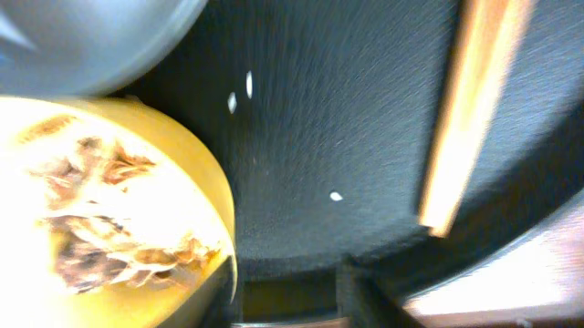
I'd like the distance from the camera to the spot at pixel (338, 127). That's 5.3 in.
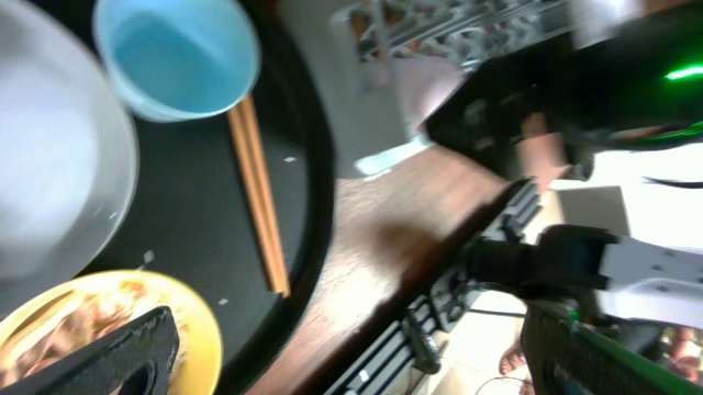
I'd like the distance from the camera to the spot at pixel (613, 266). That's 12.4 in.
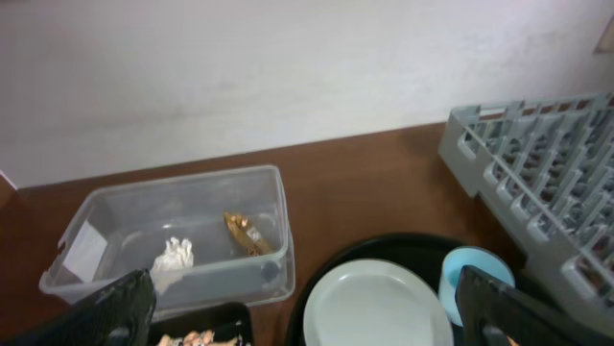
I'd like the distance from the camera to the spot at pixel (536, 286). That's 16.9 in.
